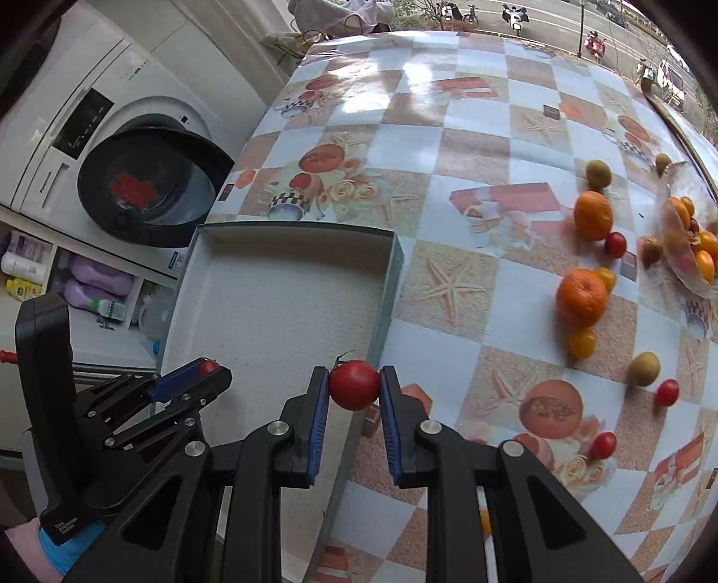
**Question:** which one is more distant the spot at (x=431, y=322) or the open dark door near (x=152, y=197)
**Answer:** The open dark door near (x=152, y=197).

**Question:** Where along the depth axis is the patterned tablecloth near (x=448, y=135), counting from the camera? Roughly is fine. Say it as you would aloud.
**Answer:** Two hundred ten millimetres.

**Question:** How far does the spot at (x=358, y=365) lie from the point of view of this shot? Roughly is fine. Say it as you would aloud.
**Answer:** One hundred eleven millimetres.

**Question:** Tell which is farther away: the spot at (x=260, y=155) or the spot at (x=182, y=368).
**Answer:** The spot at (x=260, y=155).

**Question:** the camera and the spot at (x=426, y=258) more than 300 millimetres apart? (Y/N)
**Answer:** N.

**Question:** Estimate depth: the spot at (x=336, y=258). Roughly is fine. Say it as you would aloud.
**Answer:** Two hundred sixteen millimetres.

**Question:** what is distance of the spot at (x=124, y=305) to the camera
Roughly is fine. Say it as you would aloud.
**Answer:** Seven hundred twenty-eight millimetres.

